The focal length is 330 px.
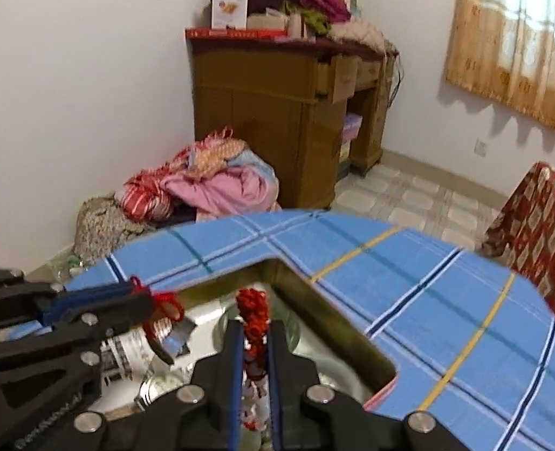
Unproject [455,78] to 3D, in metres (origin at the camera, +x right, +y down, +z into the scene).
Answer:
(1.082, -0.892, 1.644)

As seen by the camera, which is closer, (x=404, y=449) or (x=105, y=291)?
(x=404, y=449)

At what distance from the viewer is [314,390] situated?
7.8 cm

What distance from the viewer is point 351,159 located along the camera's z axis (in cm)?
199.3

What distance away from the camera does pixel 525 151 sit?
1.619m

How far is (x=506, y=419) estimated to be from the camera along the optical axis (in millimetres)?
186

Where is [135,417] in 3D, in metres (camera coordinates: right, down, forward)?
(-0.035, 0.049, 0.068)

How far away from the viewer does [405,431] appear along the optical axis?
63 mm

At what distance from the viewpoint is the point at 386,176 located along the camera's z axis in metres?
2.075

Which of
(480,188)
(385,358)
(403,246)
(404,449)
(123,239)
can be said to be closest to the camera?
(404,449)

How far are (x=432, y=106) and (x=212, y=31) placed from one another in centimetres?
145.3

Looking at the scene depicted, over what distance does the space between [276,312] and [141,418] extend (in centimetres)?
21.0

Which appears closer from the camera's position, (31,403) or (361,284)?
(31,403)

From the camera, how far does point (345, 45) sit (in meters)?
1.124

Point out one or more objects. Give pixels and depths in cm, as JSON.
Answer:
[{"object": "red tassel", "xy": [253, 305], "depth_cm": 11.6}]

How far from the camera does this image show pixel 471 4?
1352 millimetres

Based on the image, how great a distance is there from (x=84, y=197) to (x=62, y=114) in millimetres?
333

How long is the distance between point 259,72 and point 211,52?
0.250 metres
